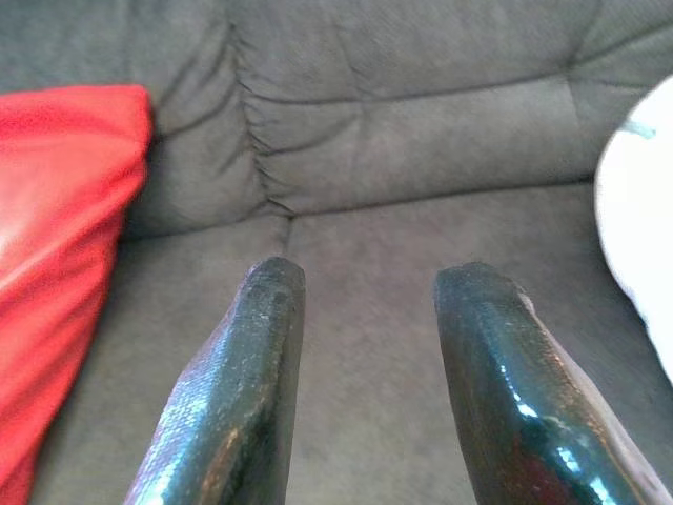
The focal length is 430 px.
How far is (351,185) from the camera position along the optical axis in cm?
53.4

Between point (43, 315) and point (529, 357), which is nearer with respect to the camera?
point (529, 357)

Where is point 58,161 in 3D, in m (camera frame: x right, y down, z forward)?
(-0.308, -0.094, 0.464)

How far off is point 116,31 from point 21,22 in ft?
0.345

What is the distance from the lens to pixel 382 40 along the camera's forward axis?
1.484 ft

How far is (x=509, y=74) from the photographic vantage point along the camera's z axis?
1.502 feet

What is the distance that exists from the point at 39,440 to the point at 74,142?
310 mm

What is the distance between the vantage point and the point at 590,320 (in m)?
0.367

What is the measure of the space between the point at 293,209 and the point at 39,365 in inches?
12.85

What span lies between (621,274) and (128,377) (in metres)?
0.463

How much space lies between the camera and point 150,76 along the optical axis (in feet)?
1.617

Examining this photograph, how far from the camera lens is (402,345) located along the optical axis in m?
0.387

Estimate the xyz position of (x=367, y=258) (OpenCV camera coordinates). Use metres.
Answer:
(0.031, 0.012, 0.478)

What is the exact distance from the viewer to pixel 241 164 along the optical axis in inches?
21.57

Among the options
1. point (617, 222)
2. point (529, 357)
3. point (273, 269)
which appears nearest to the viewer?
point (529, 357)

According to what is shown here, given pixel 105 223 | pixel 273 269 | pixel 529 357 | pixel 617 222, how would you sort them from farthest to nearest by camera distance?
pixel 105 223 > pixel 617 222 > pixel 273 269 > pixel 529 357

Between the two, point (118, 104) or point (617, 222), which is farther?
point (118, 104)

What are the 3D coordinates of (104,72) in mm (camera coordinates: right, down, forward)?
(-271, -202, 488)

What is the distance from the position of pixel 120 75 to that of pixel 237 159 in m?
0.159

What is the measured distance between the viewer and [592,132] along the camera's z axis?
18.69 inches

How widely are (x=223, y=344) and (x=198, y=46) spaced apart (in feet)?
1.662

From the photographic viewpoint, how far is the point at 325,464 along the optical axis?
34.1 centimetres

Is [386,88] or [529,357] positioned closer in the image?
[529,357]
